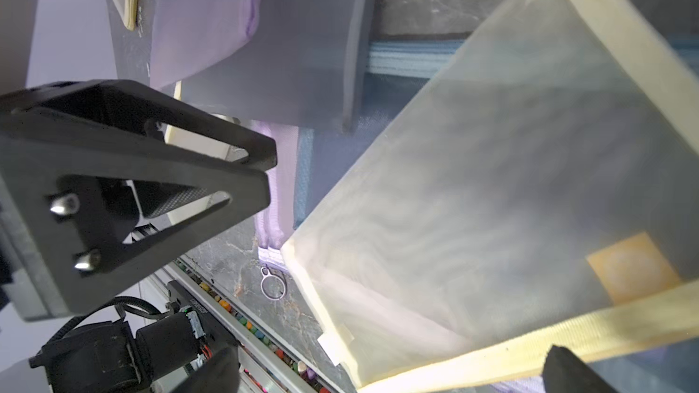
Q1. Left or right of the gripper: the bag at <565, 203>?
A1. right

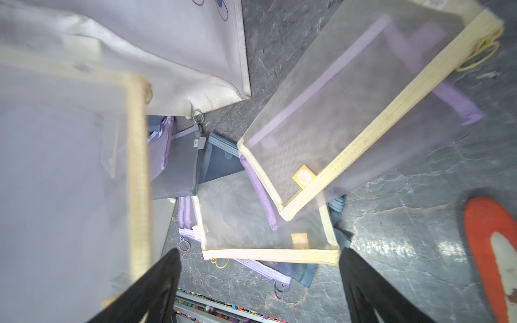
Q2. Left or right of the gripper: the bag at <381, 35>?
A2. right

